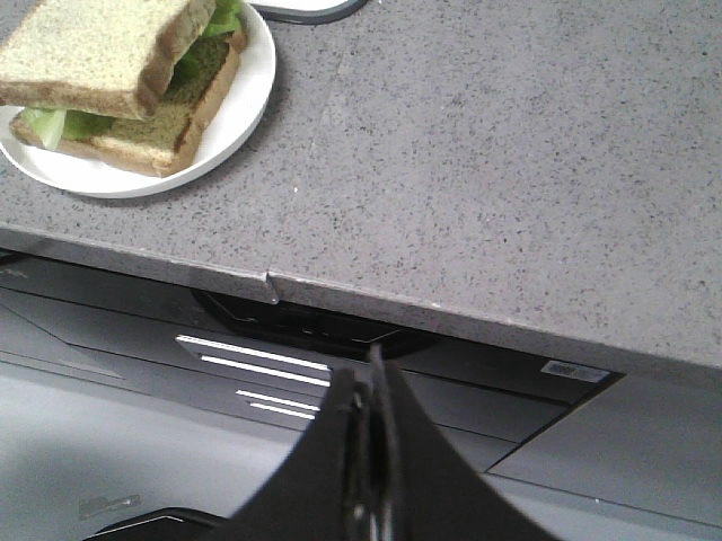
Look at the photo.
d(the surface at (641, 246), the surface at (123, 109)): 0.289 m
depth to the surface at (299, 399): 0.744 m
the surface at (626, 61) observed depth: 0.370 m
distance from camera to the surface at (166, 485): 1.066 m
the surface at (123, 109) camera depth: 0.294 m
